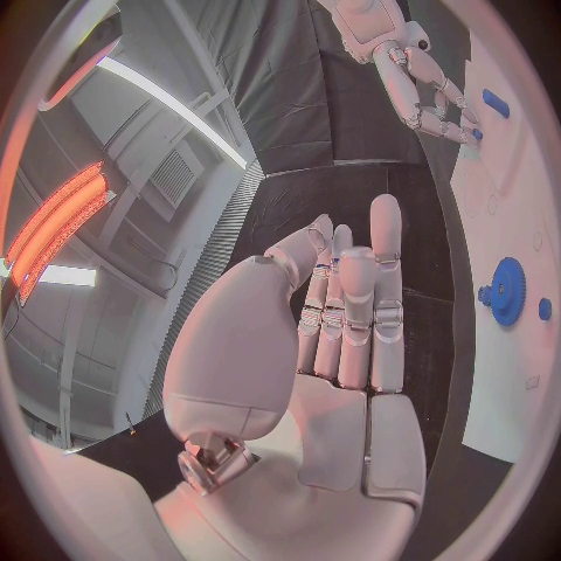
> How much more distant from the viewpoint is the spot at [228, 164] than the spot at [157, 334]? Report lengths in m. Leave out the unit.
0.61
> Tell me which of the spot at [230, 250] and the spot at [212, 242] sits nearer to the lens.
spot at [230, 250]
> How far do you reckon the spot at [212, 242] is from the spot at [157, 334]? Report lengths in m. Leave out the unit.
0.91
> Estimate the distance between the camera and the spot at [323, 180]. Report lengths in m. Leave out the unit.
1.04
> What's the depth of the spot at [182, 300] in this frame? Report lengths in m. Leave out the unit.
1.29
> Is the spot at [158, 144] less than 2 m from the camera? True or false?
True
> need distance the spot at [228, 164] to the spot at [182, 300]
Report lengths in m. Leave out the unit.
1.49
